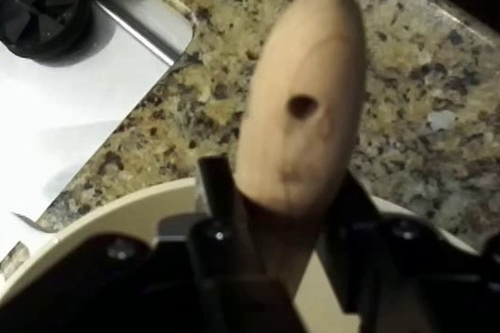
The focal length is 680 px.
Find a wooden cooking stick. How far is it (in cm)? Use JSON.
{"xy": [296, 144], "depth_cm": 13.9}
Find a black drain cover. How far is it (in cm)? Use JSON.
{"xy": [41, 17], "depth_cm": 56.5}
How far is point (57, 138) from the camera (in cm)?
57.1
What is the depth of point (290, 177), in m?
0.143
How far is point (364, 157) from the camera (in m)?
0.349
